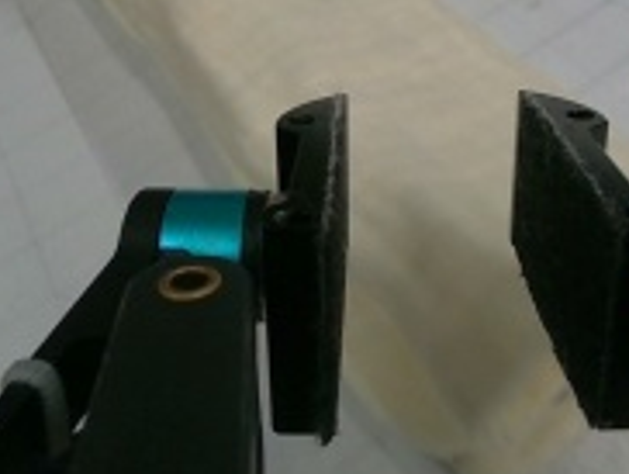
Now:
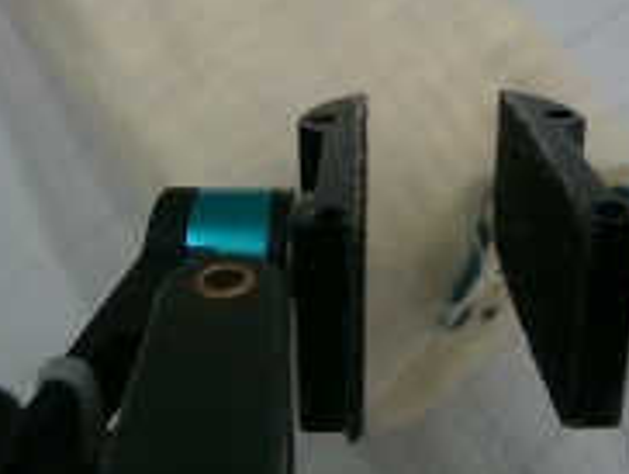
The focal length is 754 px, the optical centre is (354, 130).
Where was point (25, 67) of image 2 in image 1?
[102, 118]
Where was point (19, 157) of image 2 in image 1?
[99, 182]
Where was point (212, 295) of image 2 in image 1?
on the gripper
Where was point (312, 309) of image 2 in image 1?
on the gripper
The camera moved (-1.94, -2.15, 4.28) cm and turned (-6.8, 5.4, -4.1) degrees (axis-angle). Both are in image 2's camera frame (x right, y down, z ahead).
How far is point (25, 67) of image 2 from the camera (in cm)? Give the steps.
Match in image 1: (102, 118)
Lens distortion: small
Corrected for the turn = (102, 118) rotated by (6.8, -5.4, 4.1) degrees = (22, 4)
Shift in y = 4 - 67 = -63 px
Pixels from centre = 4 - 130 = -126 px
Depth = (focal length * move down - pixels from centre * move ahead) / shift = (754 * (-2.15) - (-126) * 4.28) / (-63) = (-1621.1 - (-539.28)) / (-63) = -1081.82 / (-63) = 17.2 cm
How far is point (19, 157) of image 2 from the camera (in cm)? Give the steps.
Match in image 1: (99, 182)
Lens distortion: small
Corrected for the turn = (99, 182) rotated by (6.8, -5.4, 4.1) degrees = (17, 71)
Shift in y = 71 - 157 = -86 px
Pixels from centre = 71 - 130 = -59 px
Depth = (focal length * move down - pixels from centre * move ahead) / shift = (754 * (-2.15) - (-59) * 4.28) / (-86) = (-1621.1 - (-252.52)) / (-86) = -1368.58 / (-86) = 15.9 cm
